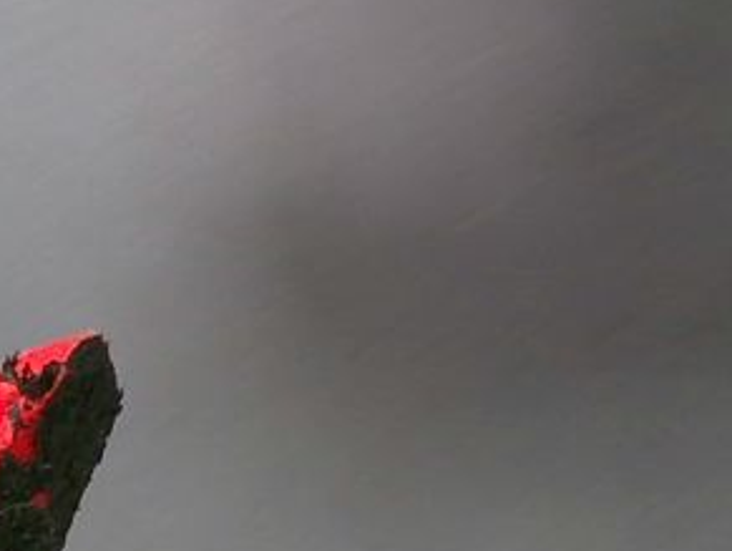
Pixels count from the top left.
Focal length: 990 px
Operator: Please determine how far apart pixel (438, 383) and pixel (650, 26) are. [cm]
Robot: 7 cm.
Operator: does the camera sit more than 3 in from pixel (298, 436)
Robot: Yes.
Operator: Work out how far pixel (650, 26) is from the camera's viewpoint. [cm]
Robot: 13 cm.
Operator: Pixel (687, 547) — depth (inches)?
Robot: 7 in.
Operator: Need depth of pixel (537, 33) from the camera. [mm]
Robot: 137 mm.
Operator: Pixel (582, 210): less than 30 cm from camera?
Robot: Yes.
